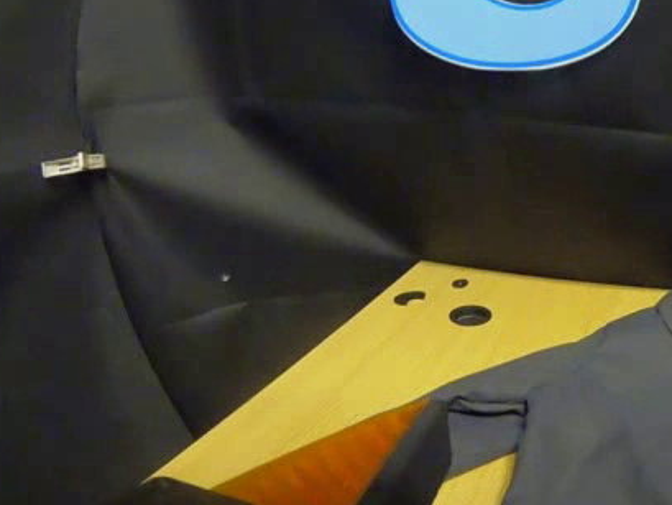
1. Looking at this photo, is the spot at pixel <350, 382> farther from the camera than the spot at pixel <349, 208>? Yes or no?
No
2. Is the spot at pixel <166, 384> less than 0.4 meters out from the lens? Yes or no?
No
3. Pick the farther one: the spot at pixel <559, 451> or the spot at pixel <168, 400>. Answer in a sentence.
Of the two, the spot at pixel <559, 451> and the spot at pixel <168, 400>, the farther is the spot at pixel <168, 400>.
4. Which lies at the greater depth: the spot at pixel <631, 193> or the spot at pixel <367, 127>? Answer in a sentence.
Of the pair the spot at pixel <631, 193> and the spot at pixel <367, 127>, the one farther out is the spot at pixel <367, 127>.
